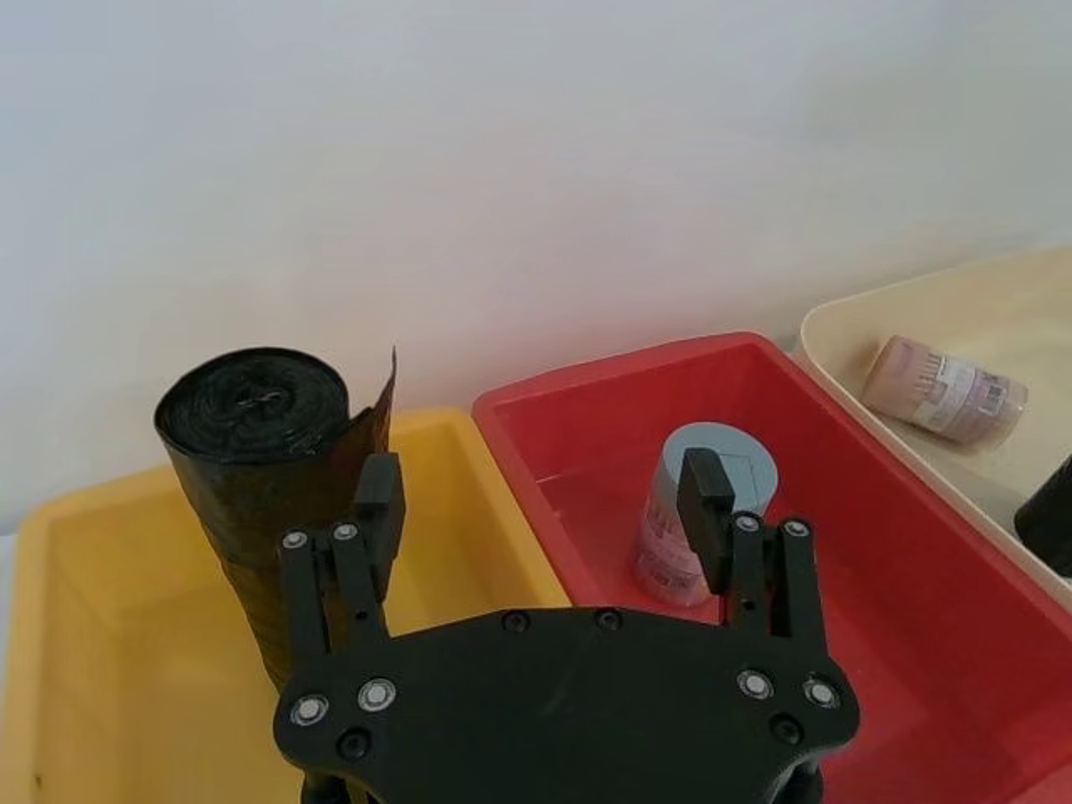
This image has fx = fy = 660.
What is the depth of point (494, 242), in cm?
32.0
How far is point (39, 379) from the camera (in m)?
0.27
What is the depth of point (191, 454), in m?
0.16
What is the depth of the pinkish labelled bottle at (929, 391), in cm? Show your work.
Real size ≈ 9.7 cm
Endpoints: (873, 369), (1015, 425)
Size in the image = sqrt((1015 - 873)^2 + (425 - 369)^2) = 153 px
Depth = focal length * real size / size in the image = 660 * 9.7 / 153 = 41.8 cm
